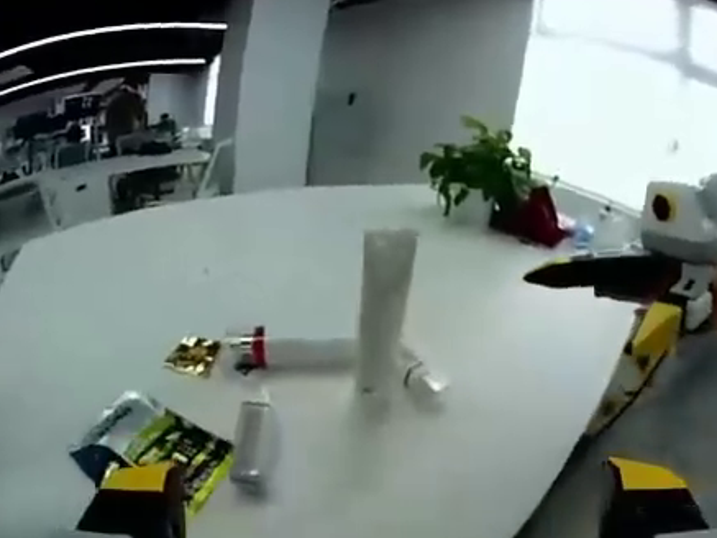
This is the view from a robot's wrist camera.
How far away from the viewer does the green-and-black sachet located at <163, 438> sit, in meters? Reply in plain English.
Relative to the camera, the green-and-black sachet located at <163, 438> sits at a depth of 0.265 m.
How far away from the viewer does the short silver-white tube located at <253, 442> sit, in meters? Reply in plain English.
Relative to the camera, the short silver-white tube located at <253, 442> sits at a depth of 0.255 m.
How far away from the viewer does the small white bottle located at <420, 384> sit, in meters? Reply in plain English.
Relative to the camera, the small white bottle located at <420, 384> sits at a depth of 0.362 m.
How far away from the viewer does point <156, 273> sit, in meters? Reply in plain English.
Relative to the camera, point <156, 273> sits at a depth of 0.582 m.
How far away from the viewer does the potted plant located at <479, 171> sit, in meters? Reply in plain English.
Relative to the camera, the potted plant located at <479, 171> sits at a depth of 0.978 m.
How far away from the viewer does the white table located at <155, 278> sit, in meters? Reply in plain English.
Relative to the camera, the white table located at <155, 278> sits at a depth of 0.563 m.
